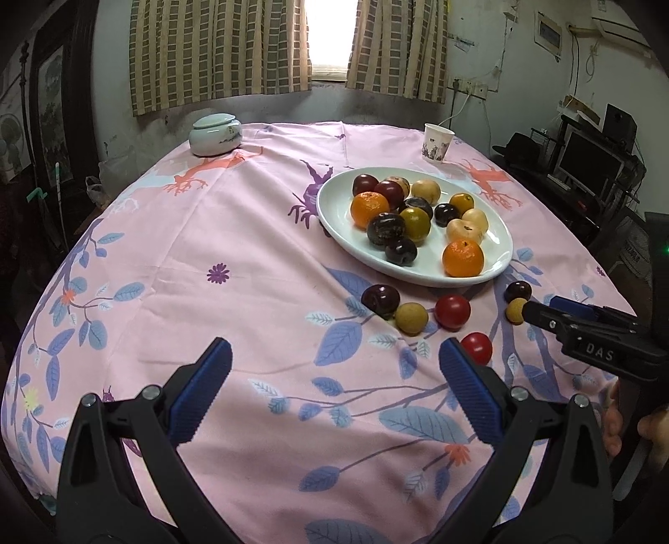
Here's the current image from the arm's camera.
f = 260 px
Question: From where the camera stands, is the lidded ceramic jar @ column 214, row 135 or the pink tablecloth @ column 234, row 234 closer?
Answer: The pink tablecloth.

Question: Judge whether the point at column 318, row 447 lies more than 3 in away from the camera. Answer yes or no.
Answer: Yes.

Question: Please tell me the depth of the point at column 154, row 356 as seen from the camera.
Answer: Approx. 6.6 in.

